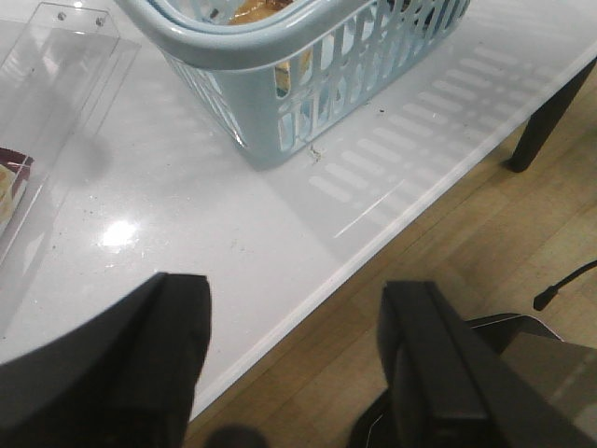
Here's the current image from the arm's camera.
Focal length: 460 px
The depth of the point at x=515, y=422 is 7cm.
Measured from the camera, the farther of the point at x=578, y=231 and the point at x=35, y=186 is the point at x=578, y=231.
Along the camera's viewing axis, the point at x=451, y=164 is 40cm out.
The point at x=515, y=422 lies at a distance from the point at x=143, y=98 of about 45cm.
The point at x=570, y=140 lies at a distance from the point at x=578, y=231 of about 27cm.
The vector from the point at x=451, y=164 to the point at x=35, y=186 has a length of 37cm.
